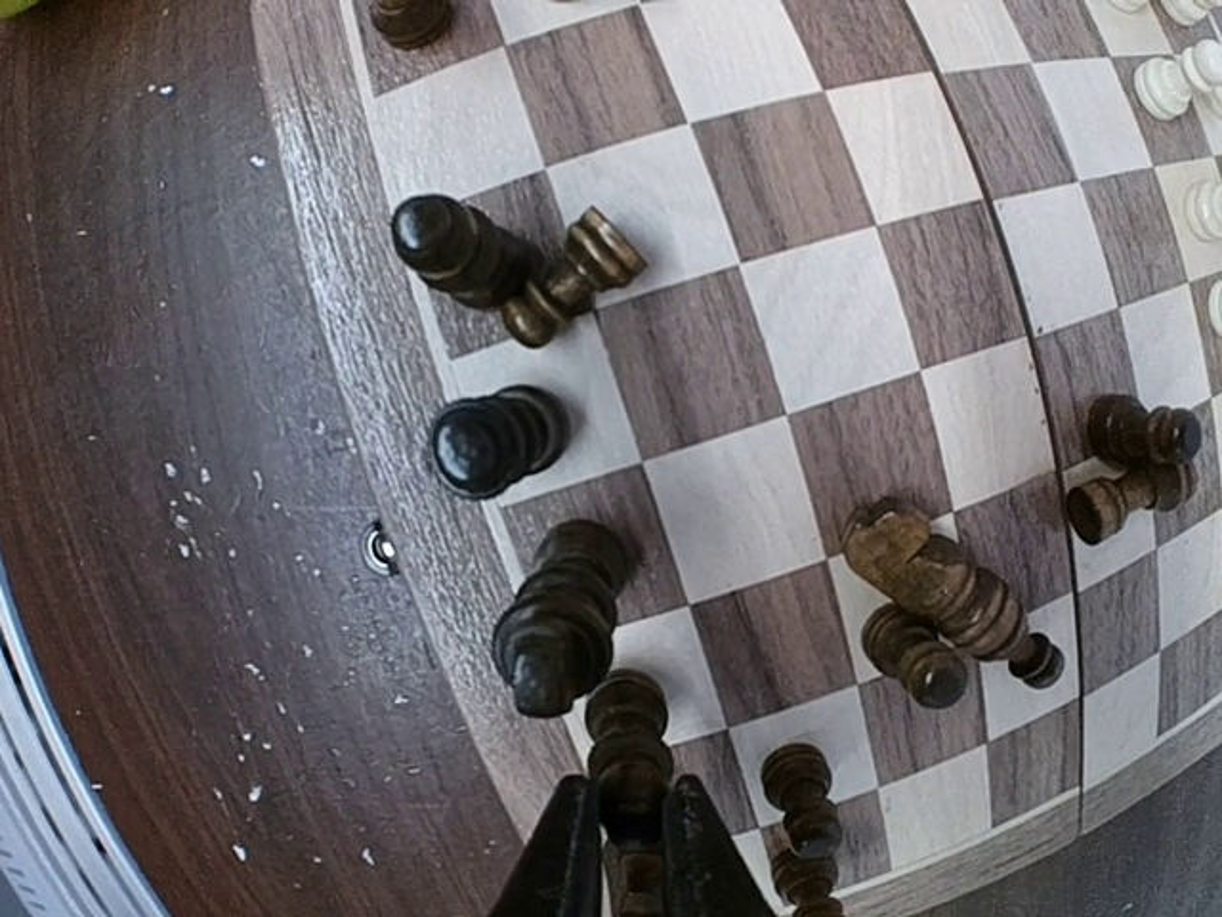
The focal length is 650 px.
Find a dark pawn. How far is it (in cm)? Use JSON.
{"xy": [493, 440], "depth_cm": 7.8}
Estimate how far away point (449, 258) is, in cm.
8.7
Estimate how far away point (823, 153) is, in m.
0.117
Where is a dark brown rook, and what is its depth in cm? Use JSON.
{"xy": [1127, 434], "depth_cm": 10.9}
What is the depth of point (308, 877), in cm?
16.8
